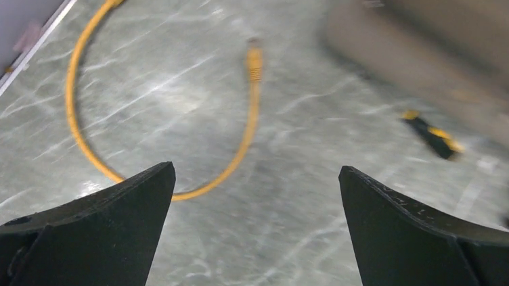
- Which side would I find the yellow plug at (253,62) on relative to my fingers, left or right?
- Left, no doubt.
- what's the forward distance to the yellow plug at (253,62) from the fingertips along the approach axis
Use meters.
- 0.18 m more.
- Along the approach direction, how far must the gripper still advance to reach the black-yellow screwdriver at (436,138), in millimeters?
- 138 mm more.
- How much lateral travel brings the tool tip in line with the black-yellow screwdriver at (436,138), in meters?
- Around 0.21 m to the right.
